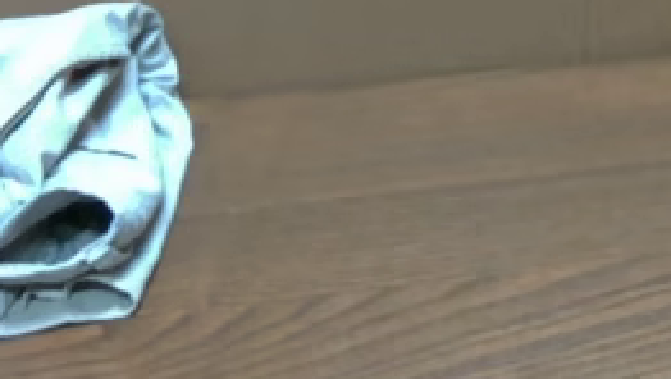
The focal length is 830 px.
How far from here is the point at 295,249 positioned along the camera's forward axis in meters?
0.444

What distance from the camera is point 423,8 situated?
603 mm

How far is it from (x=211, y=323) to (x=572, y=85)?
0.328 metres

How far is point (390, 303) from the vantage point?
0.397 metres

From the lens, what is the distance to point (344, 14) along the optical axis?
1.974 ft

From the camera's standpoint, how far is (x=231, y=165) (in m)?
0.533

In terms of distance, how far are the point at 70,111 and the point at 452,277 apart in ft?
0.740

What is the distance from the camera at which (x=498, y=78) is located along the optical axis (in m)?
0.615

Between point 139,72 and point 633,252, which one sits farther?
point 139,72

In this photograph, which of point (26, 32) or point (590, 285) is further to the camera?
point (26, 32)

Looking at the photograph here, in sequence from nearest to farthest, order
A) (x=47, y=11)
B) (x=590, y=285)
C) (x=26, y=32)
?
(x=590, y=285), (x=26, y=32), (x=47, y=11)

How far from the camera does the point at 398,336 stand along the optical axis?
376 millimetres

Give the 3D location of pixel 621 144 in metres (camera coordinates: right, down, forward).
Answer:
(0.182, -0.029, 0.510)

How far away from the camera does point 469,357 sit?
14.11 inches

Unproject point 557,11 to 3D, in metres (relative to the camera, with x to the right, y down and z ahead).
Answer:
(0.168, -0.135, 0.611)

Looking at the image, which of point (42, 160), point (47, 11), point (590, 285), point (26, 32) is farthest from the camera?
point (47, 11)

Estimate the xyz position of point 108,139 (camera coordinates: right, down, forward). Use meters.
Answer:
(-0.125, -0.029, 0.499)

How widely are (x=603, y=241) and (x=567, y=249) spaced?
21mm

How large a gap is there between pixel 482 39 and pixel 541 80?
55mm

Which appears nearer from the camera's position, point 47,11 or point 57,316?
point 57,316

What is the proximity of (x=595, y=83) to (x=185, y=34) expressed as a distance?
0.294 m

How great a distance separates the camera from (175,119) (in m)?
0.561

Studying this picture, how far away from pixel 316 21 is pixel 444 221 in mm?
216
